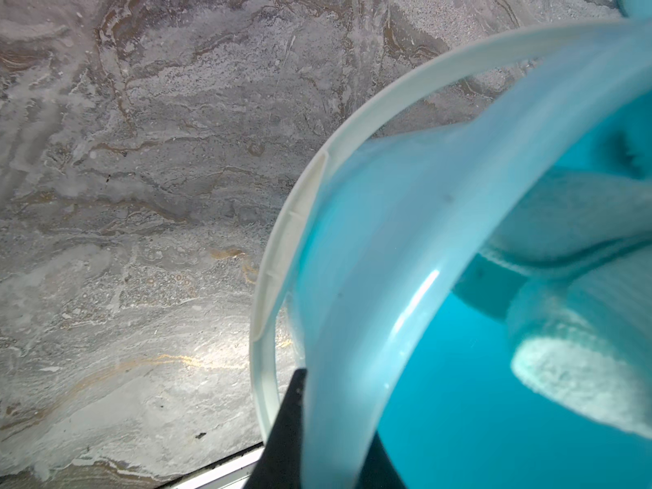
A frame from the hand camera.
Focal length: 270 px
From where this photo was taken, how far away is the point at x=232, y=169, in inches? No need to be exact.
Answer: about 9 inches
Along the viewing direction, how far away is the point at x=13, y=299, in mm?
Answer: about 190 millimeters
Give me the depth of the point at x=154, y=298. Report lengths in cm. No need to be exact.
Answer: about 21 centimeters
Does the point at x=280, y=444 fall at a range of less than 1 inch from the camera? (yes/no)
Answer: no
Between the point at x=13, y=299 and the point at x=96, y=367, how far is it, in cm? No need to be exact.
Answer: about 7 centimeters
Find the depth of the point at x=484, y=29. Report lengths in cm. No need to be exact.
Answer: about 30 centimeters
